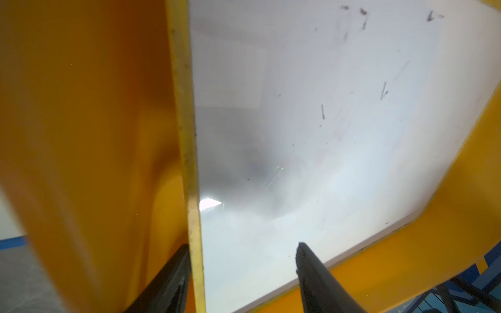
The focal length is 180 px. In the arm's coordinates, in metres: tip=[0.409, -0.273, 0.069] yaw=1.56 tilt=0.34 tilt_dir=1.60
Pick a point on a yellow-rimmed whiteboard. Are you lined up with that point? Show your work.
Yellow-rimmed whiteboard: pixel (325, 122)
Where the gripper would land: (235, 225)
Offset right in the image: about 0.050 m
Offset up in the image: about 0.060 m
Image right, in the arm's axes = (cos(yaw), sin(yaw)) = (cos(1.56), sin(1.56)) = (0.011, 1.000)
Image up, in the arm's axes = (-sin(yaw), cos(yaw)) = (-1.000, 0.011)
Move = offset right * image right + offset up * image up = 0.050 * (0.011, 1.000) + 0.060 * (-1.000, 0.011) = (-0.059, 0.051) m
New position = tip + move = (0.409, -0.273) + (-0.059, 0.051) = (0.350, -0.222) m
Length of the move = sqrt((-0.059)^2 + 0.051^2) = 0.078 m
Lined up (within 0.02 m)? 0.078 >= 0.02, so no
